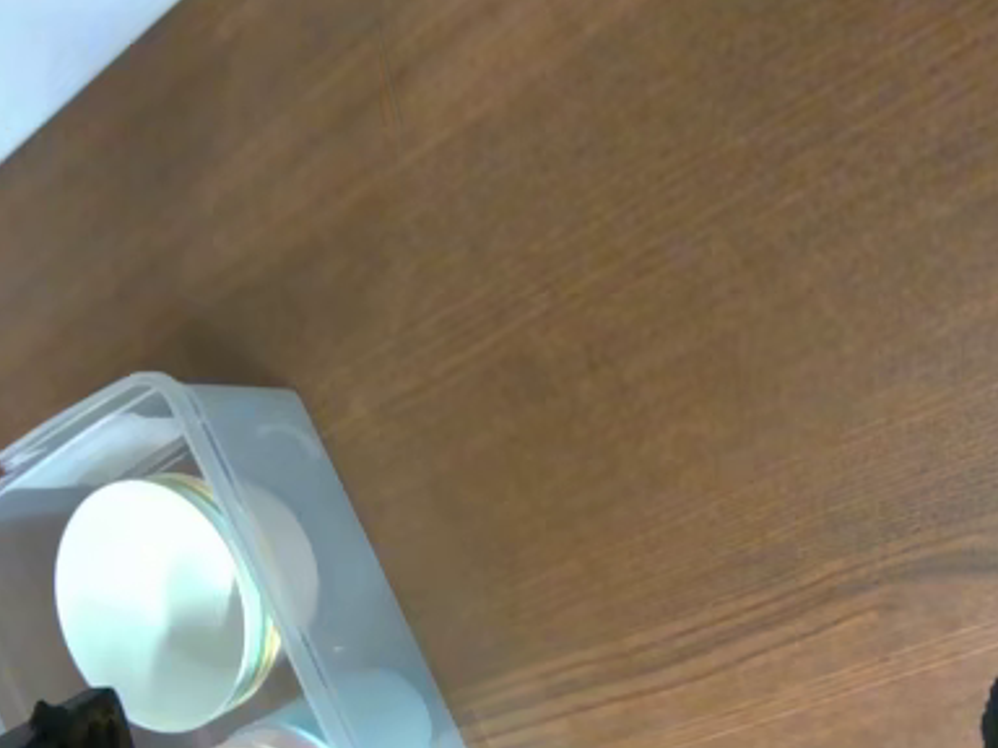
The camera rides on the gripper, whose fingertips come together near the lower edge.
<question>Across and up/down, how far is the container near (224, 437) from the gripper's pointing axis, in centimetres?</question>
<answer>left 13.4; down 8.1</answer>
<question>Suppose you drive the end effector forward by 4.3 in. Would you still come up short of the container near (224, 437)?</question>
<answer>yes</answer>
